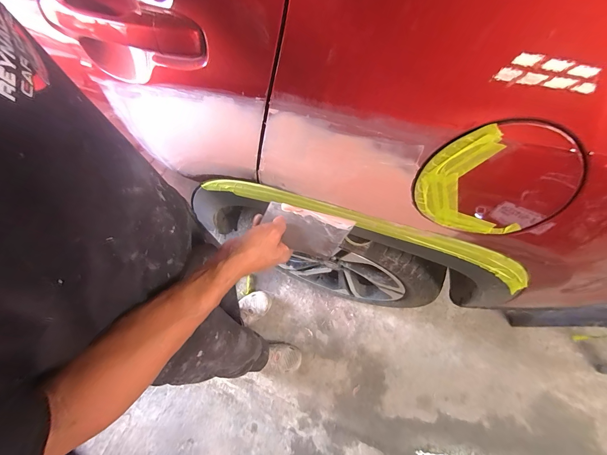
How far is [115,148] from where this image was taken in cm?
27.8

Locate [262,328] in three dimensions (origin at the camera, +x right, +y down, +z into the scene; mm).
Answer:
(-178, 439, 1216)

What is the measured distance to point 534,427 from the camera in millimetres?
1093

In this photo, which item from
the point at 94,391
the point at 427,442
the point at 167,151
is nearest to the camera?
the point at 94,391

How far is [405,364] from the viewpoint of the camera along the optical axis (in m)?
1.17

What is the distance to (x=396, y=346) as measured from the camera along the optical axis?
1203 millimetres

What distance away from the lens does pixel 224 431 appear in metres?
1.04

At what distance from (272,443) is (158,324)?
3.411 ft

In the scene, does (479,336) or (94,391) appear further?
(479,336)

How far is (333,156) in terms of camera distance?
15.29 inches

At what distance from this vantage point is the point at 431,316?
1257 mm

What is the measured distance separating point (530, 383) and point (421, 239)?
113.5cm

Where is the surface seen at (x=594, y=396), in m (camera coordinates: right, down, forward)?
(1.184, 0.688, 1.137)

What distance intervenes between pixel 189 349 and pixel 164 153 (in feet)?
1.21

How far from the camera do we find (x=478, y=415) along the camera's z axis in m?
1.09

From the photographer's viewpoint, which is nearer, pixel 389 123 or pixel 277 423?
pixel 389 123

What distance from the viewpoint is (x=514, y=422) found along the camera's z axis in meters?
1.10

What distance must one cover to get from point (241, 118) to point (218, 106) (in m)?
0.04

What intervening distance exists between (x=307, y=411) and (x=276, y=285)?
1.693 feet

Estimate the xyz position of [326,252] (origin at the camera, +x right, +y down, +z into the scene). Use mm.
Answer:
(32, 35, 388)

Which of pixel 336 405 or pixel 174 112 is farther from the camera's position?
pixel 336 405

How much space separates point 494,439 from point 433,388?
0.27m

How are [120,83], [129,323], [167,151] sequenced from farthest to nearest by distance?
[167,151], [120,83], [129,323]
